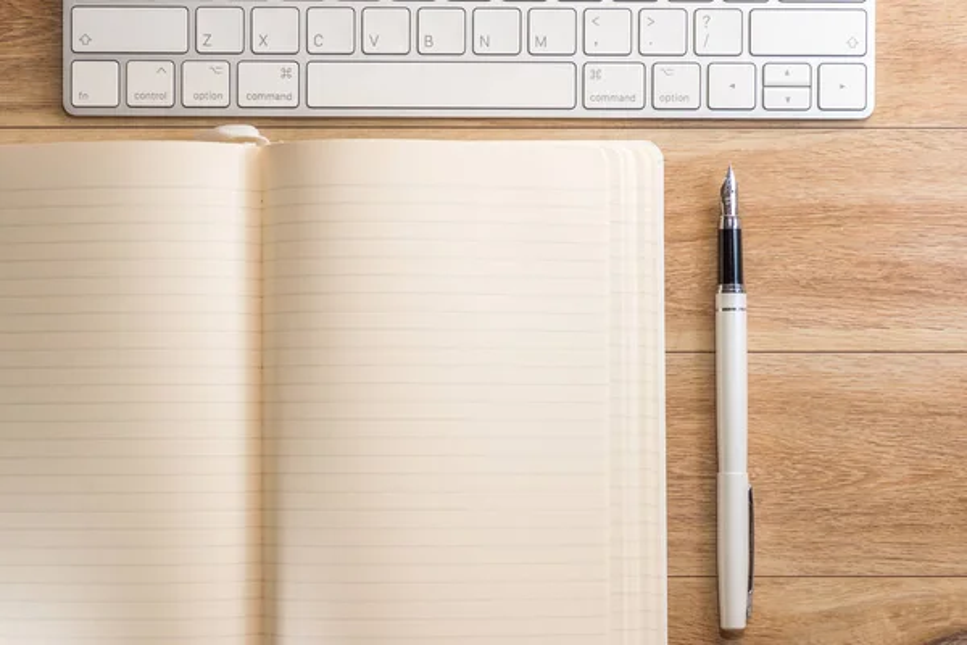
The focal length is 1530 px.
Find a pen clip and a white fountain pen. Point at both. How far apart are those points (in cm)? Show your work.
Pen clip: at (751, 553), depth ≈ 52.4 cm
White fountain pen: at (732, 424), depth ≈ 52.3 cm
Offset across the image ≈ 4.5 cm
Depth offset = 52.4 − 52.3 = 0.1 cm
Distance = √(offset across the image² + depth offset²) = √(4.5² + 0.1²) = 4.5 cm
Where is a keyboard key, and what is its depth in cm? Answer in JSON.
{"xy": [442, 84], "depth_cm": 52.8}
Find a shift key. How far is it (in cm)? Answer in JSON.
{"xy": [808, 33], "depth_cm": 53.0}
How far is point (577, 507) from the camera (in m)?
0.49
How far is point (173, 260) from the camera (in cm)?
47.9
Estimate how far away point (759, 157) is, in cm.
53.6
